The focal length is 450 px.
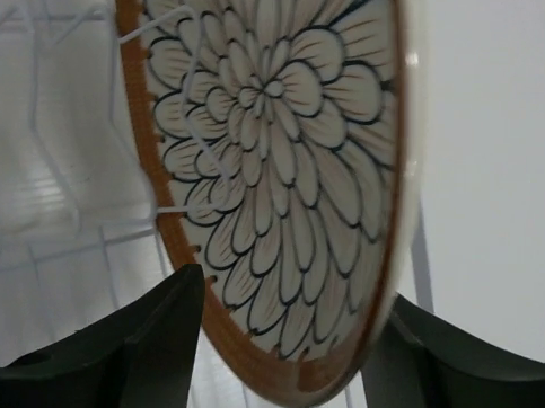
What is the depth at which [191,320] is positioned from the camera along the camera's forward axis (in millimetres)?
135

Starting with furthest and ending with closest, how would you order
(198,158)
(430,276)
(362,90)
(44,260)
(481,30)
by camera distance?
(481,30) → (430,276) → (44,260) → (198,158) → (362,90)

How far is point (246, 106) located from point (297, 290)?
0.210 feet

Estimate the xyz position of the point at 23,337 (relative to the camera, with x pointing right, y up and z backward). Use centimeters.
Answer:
(-12.7, -6.8, -22.4)

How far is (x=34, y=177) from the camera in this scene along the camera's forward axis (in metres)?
0.23

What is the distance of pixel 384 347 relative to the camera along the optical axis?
0.334 feet

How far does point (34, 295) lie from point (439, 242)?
31.4cm

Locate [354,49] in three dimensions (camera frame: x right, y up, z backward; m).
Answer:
(0.017, 0.032, -0.093)

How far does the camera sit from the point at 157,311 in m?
0.10

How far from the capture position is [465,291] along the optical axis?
0.41 meters

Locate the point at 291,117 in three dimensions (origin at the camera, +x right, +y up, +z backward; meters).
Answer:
(0.005, 0.024, -0.124)

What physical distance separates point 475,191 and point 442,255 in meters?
0.07

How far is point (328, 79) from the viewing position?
4.09 inches

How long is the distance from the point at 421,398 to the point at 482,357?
13 millimetres

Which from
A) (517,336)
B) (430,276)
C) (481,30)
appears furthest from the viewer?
(517,336)

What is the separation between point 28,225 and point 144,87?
9.2cm

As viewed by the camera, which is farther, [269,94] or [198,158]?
[198,158]

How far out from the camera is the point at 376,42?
86 mm

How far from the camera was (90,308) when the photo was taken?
0.790ft

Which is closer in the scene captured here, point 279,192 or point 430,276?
point 279,192

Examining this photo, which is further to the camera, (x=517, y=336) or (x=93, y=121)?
(x=517, y=336)

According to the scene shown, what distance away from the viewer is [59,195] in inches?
9.15

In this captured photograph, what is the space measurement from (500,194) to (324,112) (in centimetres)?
39.2
